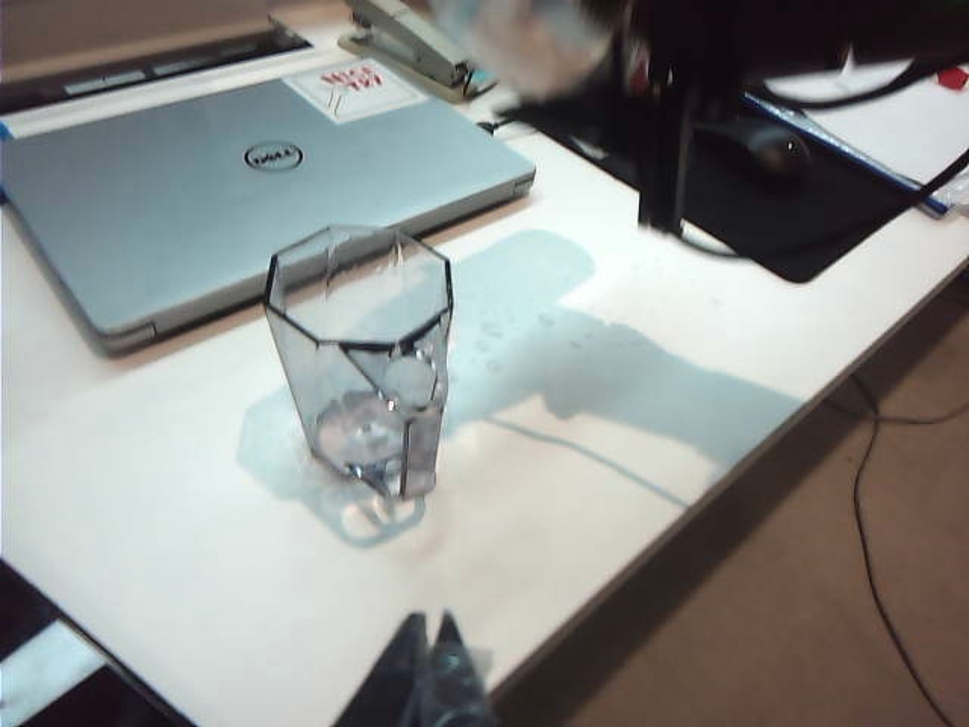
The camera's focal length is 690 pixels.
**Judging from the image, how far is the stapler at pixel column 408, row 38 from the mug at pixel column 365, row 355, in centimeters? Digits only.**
47.3

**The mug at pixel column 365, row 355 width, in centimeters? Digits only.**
6.9

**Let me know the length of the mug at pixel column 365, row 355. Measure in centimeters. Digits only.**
11.9

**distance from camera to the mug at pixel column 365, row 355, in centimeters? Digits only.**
26.3

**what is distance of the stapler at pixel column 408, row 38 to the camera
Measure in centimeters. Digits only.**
63.2

